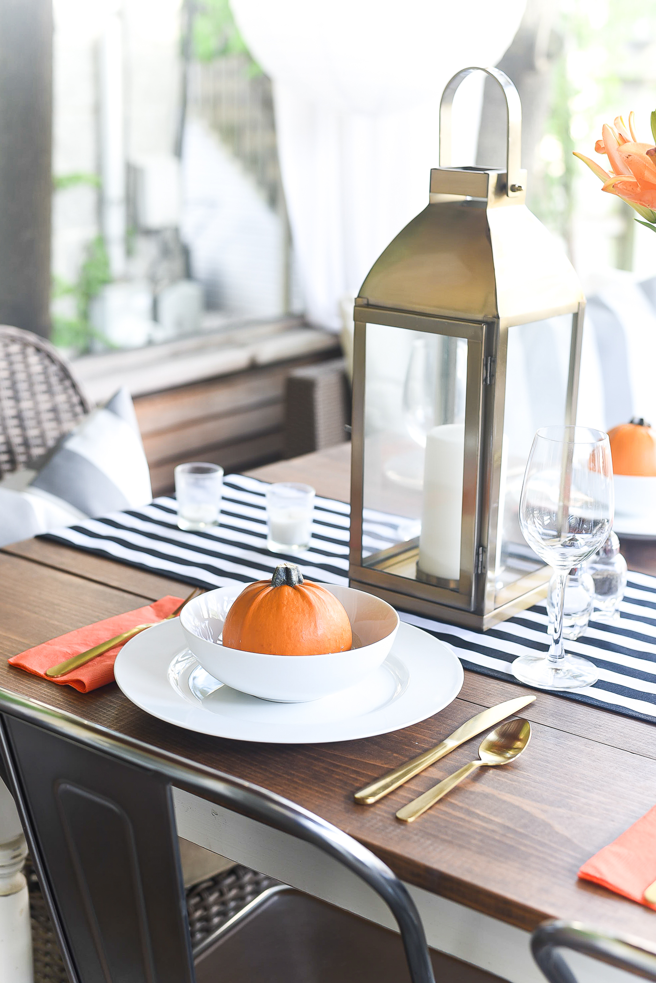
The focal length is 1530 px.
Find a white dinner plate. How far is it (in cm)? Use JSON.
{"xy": [270, 722], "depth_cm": 120.6}
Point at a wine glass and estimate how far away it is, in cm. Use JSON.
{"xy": [564, 533], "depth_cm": 129.8}
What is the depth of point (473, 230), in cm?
136.8
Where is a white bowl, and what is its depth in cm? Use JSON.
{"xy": [290, 666], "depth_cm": 119.5}
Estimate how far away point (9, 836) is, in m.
1.32
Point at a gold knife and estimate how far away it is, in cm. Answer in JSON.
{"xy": [440, 749], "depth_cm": 119.3}
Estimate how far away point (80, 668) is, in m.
1.30
